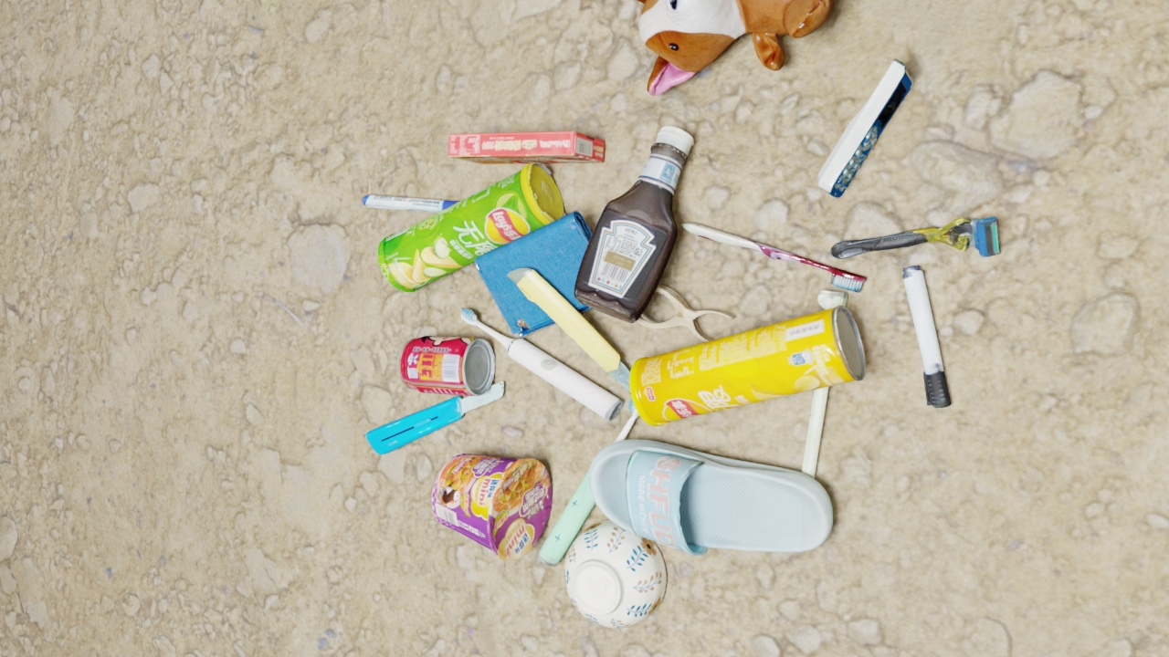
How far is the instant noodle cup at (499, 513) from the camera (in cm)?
92.2
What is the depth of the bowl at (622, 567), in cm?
88.4
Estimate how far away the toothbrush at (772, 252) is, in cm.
81.6
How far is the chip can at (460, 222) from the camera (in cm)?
93.1
